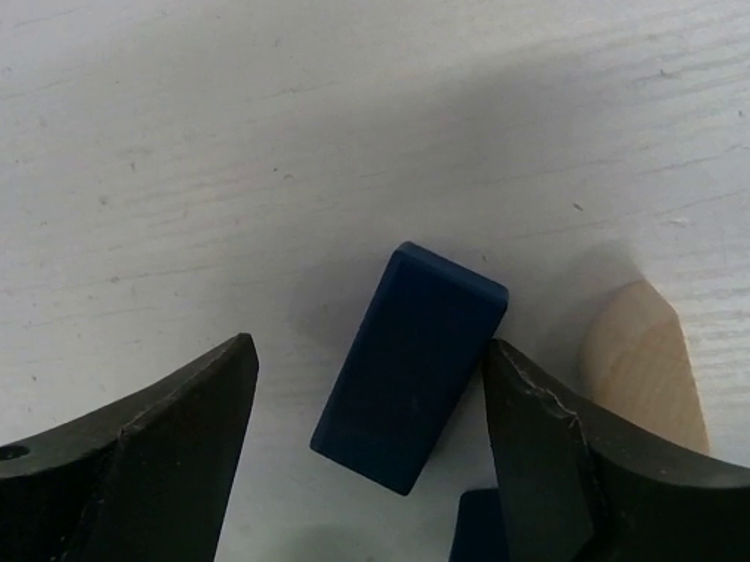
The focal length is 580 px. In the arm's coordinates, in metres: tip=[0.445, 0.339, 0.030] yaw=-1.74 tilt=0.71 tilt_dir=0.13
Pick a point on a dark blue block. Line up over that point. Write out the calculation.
Dark blue block: at (434, 314)
Spot straight below the gripper: (369, 354)
Error right in the image ≈ 0.017 m
Error up in the image ≈ 0.013 m
Image right, in the arm's axes = (cos(yaw), sin(yaw)) = (cos(-1.74), sin(-1.74)) = (-0.168, -0.986)
Image up, in the arm's axes = (-sin(yaw), cos(yaw)) = (0.986, -0.168)
Move = error right × image right + error up × image up = 0.017 × (-0.168, -0.986) + 0.013 × (0.986, -0.168) = (0.010, -0.019) m
New position = tip + move = (0.445, 0.339) + (0.010, -0.019) = (0.455, 0.320) m
Length of the move = √(0.010² + (-0.019)²) = 0.021 m
Lined up to begin with (within 0.02 m)? 0.021 ≥ 0.02, so no
